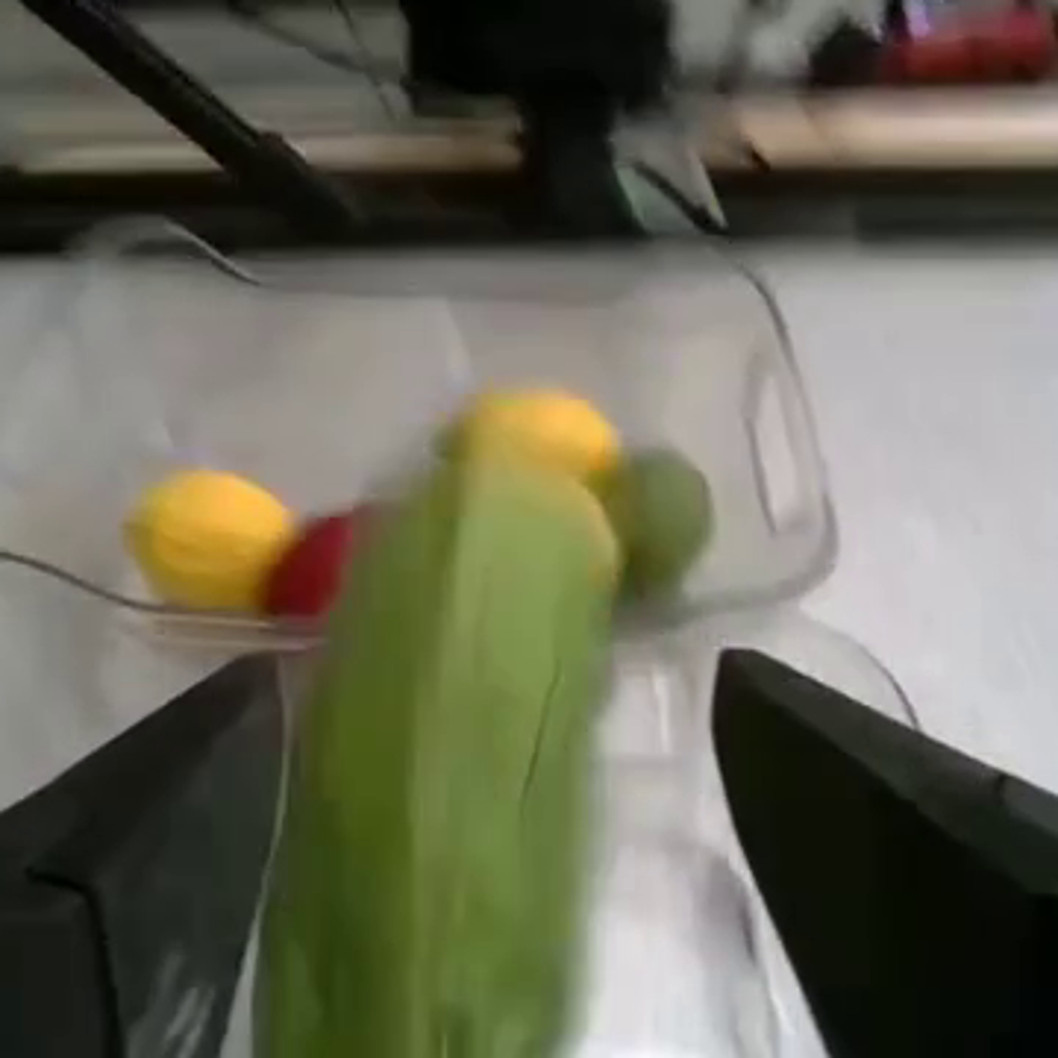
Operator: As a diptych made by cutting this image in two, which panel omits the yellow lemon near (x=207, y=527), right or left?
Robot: right
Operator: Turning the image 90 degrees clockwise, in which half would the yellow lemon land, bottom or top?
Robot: top
